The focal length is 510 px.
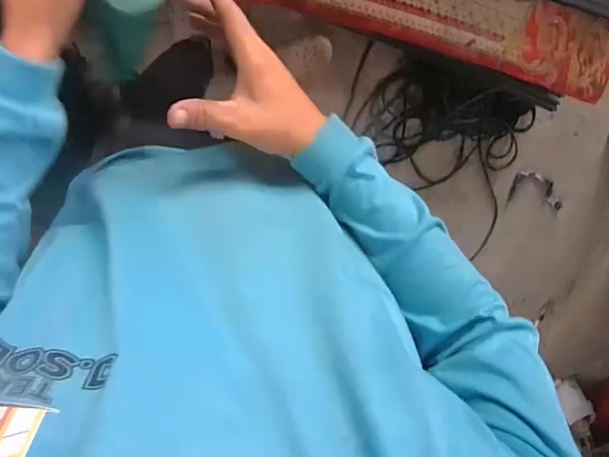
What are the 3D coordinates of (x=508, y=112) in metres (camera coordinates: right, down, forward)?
(0.679, -0.333, 1.532)

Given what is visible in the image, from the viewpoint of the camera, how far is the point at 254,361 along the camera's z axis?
0.852 ft

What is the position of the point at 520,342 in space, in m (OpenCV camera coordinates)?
(0.179, 0.099, 0.383)

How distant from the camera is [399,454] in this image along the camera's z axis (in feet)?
0.77

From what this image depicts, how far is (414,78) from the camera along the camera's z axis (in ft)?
4.69

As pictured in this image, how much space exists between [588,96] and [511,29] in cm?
20.2

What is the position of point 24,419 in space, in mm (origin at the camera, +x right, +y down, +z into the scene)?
(-114, 90, 187)

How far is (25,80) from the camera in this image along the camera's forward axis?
0.29 metres

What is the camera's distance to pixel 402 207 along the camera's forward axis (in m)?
0.42

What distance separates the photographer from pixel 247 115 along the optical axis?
39.0cm

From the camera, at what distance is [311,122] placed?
41.7cm

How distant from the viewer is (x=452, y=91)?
1444mm

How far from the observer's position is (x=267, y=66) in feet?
1.30
